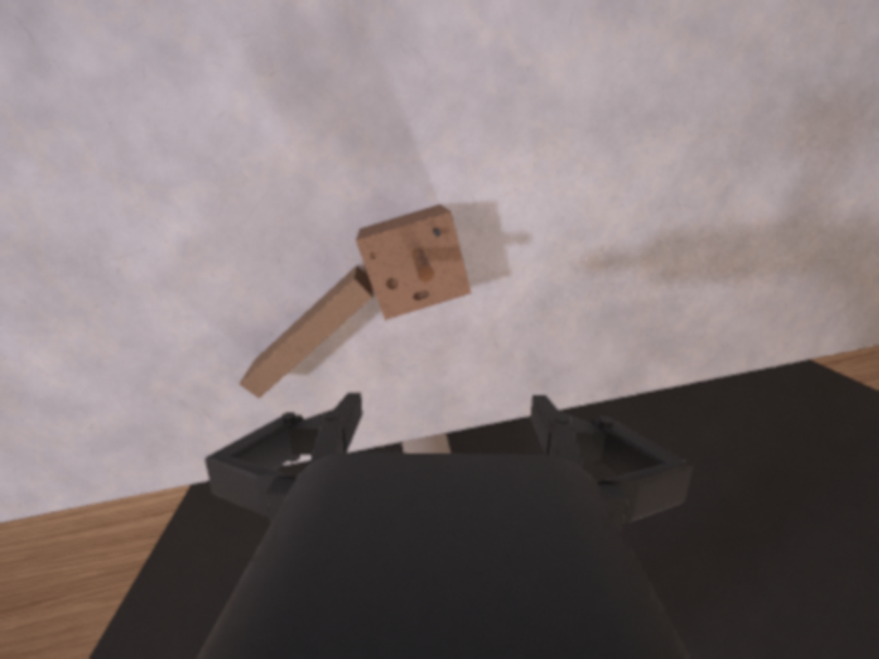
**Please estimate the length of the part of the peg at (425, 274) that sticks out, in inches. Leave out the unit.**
2.3

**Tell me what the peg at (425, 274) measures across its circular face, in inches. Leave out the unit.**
0.4

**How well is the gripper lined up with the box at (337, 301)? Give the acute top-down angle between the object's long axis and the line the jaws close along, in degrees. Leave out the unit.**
40

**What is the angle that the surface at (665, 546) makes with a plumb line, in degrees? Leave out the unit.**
0

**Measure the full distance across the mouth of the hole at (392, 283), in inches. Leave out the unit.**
0.4

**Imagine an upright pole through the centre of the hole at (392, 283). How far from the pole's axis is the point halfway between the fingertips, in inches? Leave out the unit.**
0.7

